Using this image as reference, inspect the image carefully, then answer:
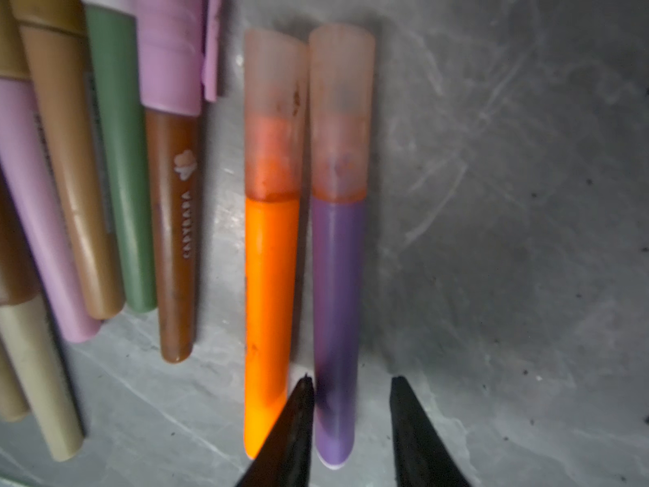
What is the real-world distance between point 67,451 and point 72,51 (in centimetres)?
15.3

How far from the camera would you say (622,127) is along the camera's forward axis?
0.063 metres

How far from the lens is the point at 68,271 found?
3.81 inches

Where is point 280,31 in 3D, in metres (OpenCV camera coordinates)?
(-0.011, -0.051, 0.069)

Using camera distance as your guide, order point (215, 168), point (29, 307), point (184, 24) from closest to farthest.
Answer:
point (184, 24) < point (215, 168) < point (29, 307)

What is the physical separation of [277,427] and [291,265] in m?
0.039

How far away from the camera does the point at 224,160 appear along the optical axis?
8.4 cm

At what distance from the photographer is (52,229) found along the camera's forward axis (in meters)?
0.091

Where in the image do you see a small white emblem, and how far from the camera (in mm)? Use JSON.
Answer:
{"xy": [186, 164], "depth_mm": 78}

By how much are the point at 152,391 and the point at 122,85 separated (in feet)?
0.365

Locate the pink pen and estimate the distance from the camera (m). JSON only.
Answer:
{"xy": [27, 189], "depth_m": 0.085}

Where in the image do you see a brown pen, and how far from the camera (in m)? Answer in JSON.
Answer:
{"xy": [177, 236], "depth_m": 0.085}

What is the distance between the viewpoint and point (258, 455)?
0.065m

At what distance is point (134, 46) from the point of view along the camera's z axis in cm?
6.7

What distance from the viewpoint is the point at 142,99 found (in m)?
0.070

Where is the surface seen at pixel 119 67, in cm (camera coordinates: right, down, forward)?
(-4.8, -3.9, 6.9)

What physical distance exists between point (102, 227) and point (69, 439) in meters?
0.105

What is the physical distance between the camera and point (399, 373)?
102 mm

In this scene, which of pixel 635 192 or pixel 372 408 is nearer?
pixel 635 192
